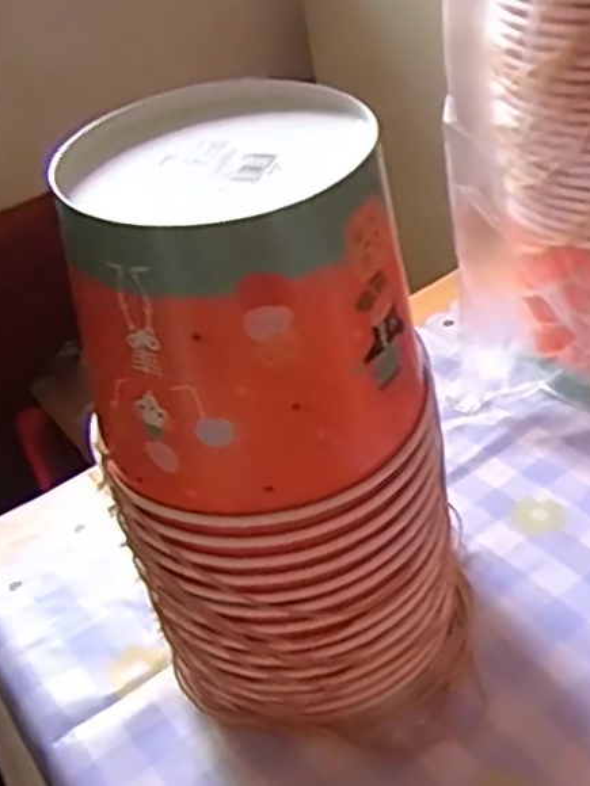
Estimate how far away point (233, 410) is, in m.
0.36
